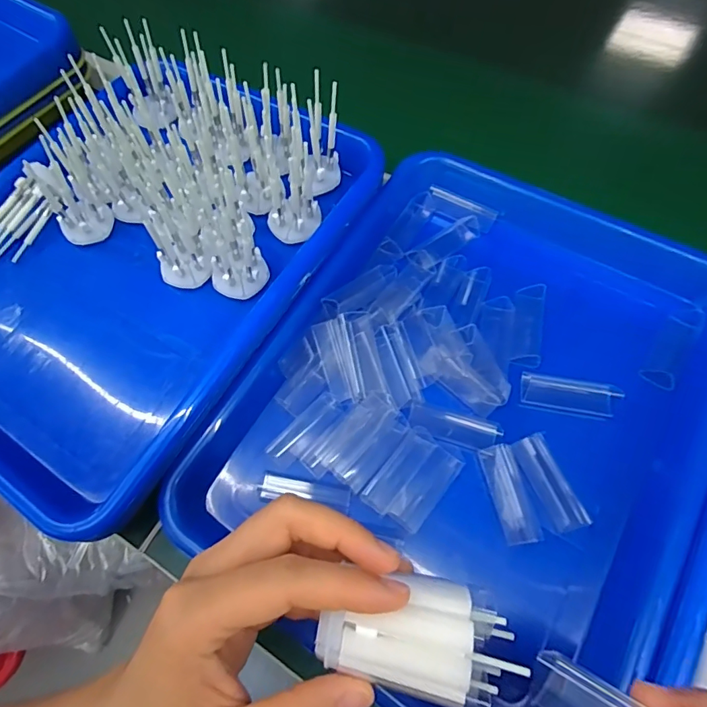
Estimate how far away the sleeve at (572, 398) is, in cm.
29.5
